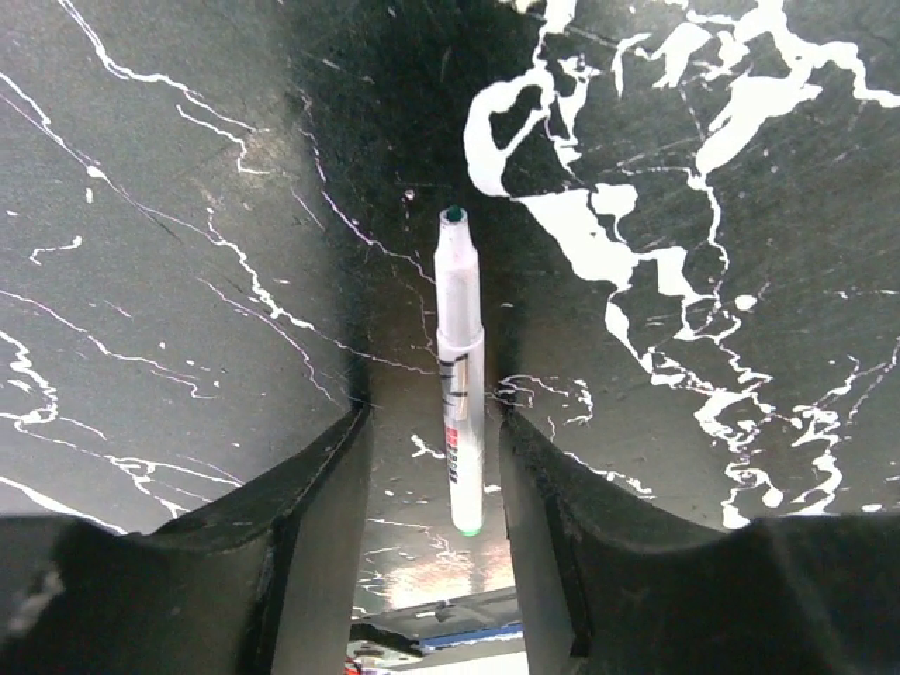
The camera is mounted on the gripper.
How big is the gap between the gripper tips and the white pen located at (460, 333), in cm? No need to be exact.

about 4 cm

